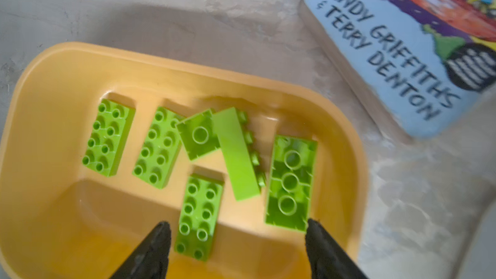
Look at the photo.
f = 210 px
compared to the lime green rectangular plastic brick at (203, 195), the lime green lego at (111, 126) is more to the left in this shot.
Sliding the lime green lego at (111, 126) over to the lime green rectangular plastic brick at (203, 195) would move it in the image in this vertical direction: down.
